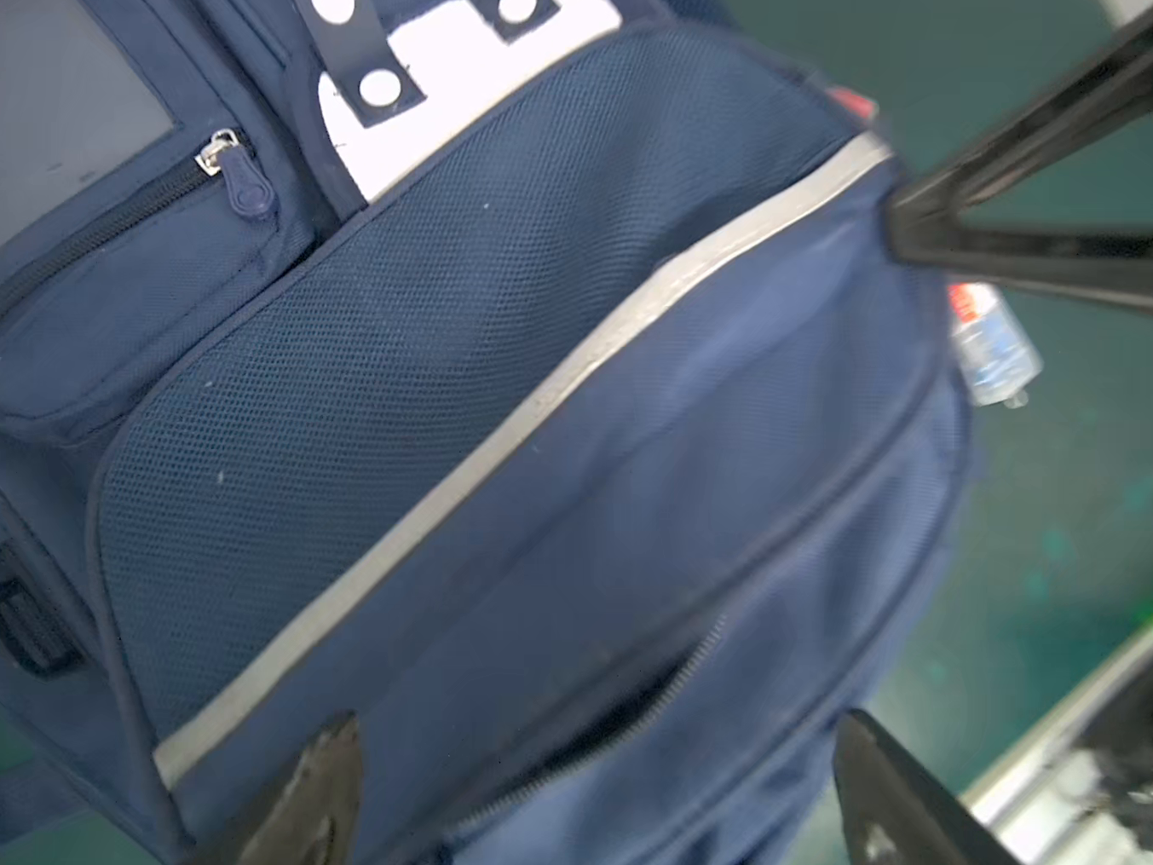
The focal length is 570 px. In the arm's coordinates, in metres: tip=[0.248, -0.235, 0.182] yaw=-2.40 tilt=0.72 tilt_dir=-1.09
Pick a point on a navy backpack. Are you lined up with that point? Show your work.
Navy backpack: pixel (370, 351)
Spot straight below the gripper: (517, 635)
Error right in the picture ≈ -0.054 m
Error up in the picture ≈ 0.088 m
Picture right, in the arm's axes = (cos(yaw), sin(yaw)) = (cos(-2.40), sin(-2.40)) = (-0.737, -0.675)
Picture up, in the arm's axes = (-sin(yaw), cos(yaw)) = (0.675, -0.737)
Move = error right × picture right + error up × picture up = -0.054 × (-0.737, -0.675) + 0.088 × (0.675, -0.737) = (0.099, -0.028) m
Target = tip + move = (0.248, -0.235) + (0.099, -0.028) = (0.347, -0.263) m
Length of the move = √(0.099² + (-0.028)²) = 0.103 m
Lined up (within 0.02 m)? 0.103 ≥ 0.02, so no
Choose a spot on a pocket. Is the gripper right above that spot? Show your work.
Pocket: pixel (69, 202)
Spot straight below the gripper: (517, 635)
Error right in the picture ≈ -0.162 m
Error up in the picture ≈ 0.143 m
Picture right, in the arm's axes = (cos(yaw), sin(yaw)) = (cos(-2.40), sin(-2.40)) = (-0.737, -0.675)
Picture up, in the arm's axes = (-sin(yaw), cos(yaw)) = (0.675, -0.737)
Move = error right × picture right + error up × picture up = -0.162 × (-0.737, -0.675) + 0.143 × (0.675, -0.737) = (0.216, 0.004) m
Target = tip + move = (0.248, -0.235) + (0.216, 0.004) = (0.464, -0.231) m
Length of the move = √(0.216² + 0.004²) = 0.216 m
Lined up (within 0.02 m)? 0.216 ≥ 0.02, so no
